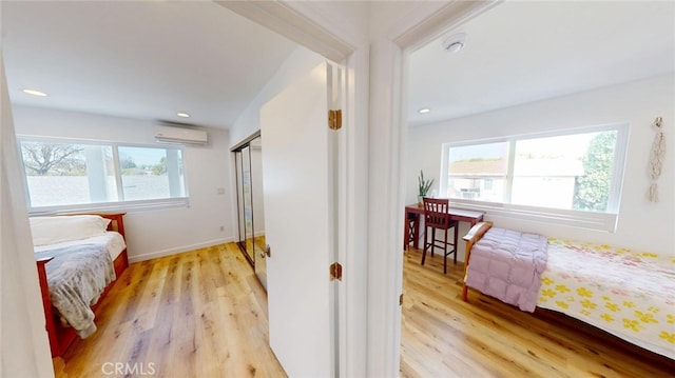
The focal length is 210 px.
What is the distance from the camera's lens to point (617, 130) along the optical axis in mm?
2131

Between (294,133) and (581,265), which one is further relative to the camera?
(581,265)

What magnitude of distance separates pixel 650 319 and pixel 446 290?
1.34m

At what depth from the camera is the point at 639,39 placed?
4.44 feet

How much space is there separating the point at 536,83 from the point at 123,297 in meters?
4.80

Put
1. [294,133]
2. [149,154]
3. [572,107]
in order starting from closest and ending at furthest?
[294,133] → [572,107] → [149,154]

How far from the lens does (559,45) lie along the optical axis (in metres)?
1.40

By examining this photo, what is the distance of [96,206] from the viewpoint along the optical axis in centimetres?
286

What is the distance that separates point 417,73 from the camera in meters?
1.78

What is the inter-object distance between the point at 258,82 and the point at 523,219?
137 inches

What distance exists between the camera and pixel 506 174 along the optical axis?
2834mm

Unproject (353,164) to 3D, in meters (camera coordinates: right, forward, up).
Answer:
(0.07, 0.90, 0.11)

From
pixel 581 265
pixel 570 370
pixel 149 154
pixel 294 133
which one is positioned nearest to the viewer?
pixel 294 133

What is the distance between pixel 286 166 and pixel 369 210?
59 cm

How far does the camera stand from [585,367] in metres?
1.46

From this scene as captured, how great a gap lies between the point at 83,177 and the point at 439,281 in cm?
488

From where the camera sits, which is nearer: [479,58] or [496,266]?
[479,58]

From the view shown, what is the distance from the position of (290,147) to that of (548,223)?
10.5ft

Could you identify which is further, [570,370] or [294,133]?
[570,370]

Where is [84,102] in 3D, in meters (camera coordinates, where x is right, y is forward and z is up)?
(-2.86, 2.34, 0.98)

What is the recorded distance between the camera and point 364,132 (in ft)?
3.04

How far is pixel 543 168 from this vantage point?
258 centimetres

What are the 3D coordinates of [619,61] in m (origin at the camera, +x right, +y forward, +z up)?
(2.21, 1.62, 1.00)
